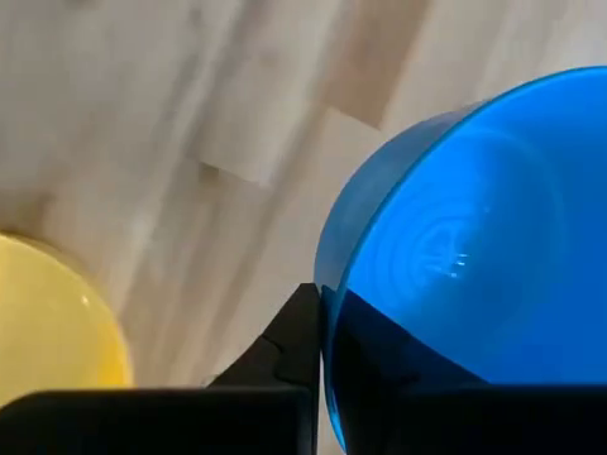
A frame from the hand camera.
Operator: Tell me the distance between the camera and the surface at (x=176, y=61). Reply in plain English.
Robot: 184 millimetres, roughly.
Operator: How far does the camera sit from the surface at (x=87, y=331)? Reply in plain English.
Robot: 188 millimetres.
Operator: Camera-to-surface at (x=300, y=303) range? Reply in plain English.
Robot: Somewhere near 91 millimetres.
